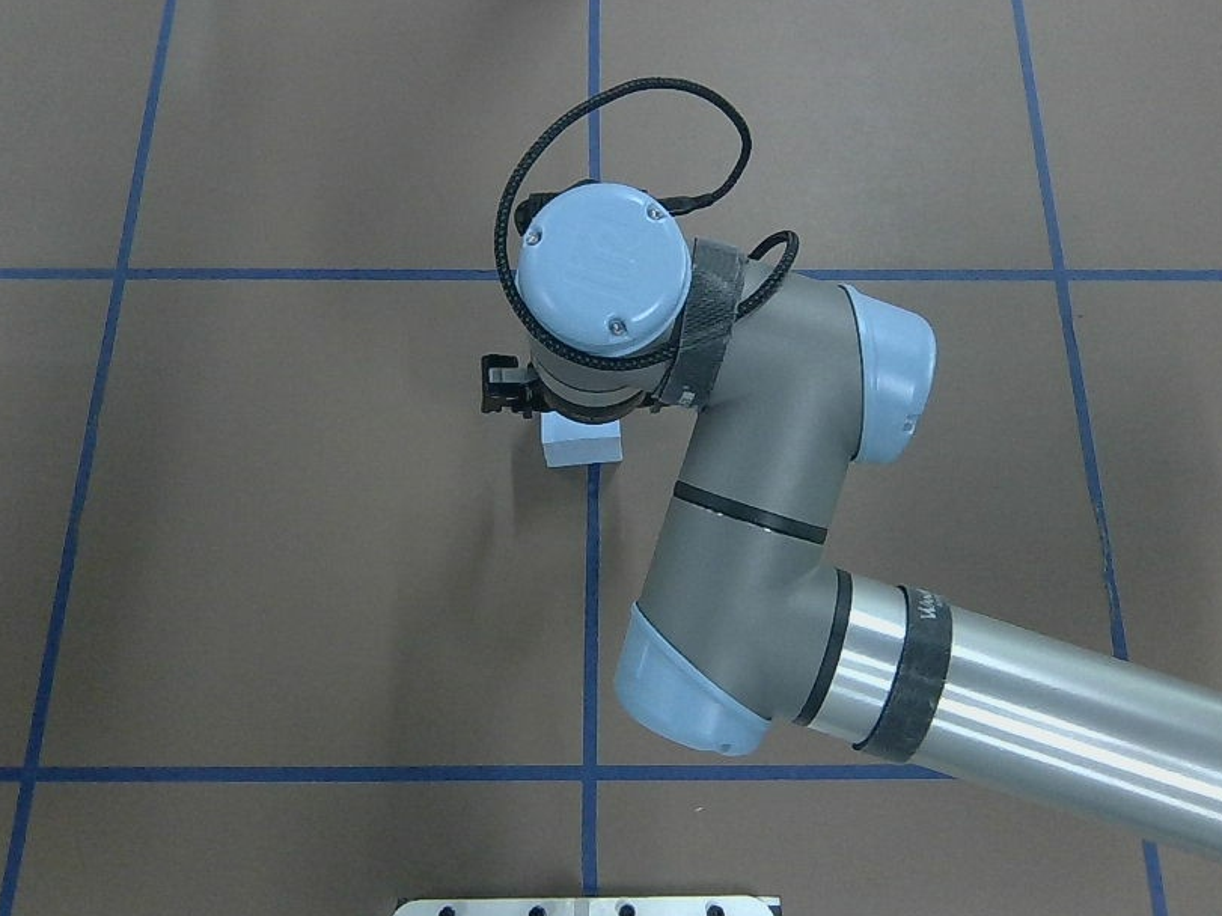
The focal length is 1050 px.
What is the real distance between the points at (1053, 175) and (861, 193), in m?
0.174
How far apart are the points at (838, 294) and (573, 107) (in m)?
0.532
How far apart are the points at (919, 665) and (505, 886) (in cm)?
40.9
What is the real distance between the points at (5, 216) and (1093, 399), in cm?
93.2
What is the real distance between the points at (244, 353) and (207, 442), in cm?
7.9
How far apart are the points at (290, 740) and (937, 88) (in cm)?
78.4
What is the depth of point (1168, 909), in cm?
73.2
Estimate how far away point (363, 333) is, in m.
0.883
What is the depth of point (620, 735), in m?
0.764
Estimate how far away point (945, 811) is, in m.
0.754
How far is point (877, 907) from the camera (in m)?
0.730
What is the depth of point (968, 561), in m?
0.818
